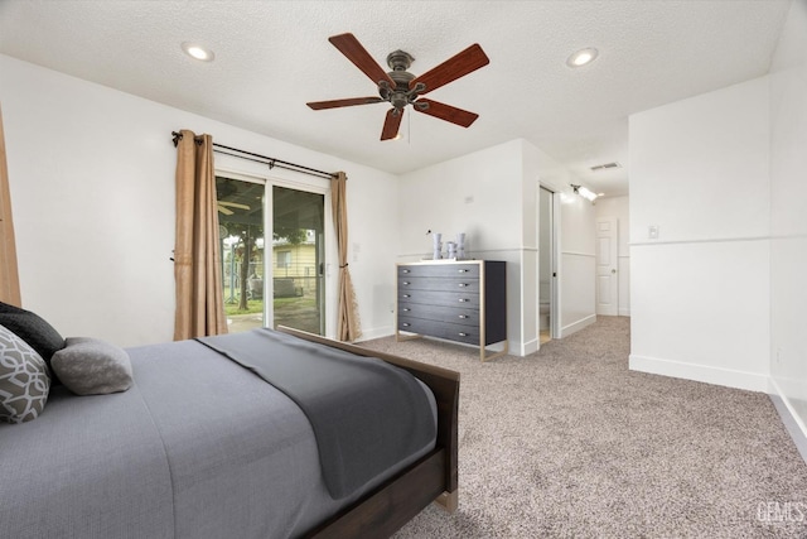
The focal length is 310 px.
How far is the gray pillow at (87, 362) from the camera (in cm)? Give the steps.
Endpoints: (50, 367), (132, 367)
True size ~ 29.1 cm
Apparent size = 132 - 50 = 82 px
Distance from the camera = focal length * true size / apparent size = 310 * 29.1 / 82 = 110.0 cm
